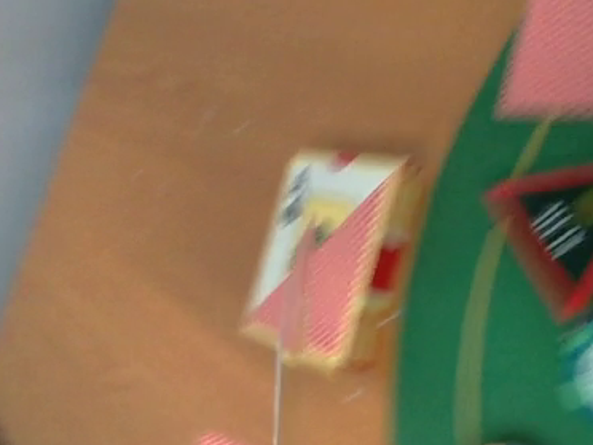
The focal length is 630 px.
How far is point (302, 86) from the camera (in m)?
0.33
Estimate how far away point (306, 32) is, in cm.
33.8
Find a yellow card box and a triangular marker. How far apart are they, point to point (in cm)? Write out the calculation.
Yellow card box: pixel (346, 203), depth ≈ 27.4 cm
Triangular marker: pixel (569, 217), depth ≈ 21.8 cm
Gap in the image plane ≈ 7.3 cm
Depth gap = 27.4 − 21.8 = 5.6 cm
Straight-line distance = √(gap in the image plane² + depth gap²) = √(7.3² + 5.6²) = 9.2 cm
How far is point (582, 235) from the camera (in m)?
0.21
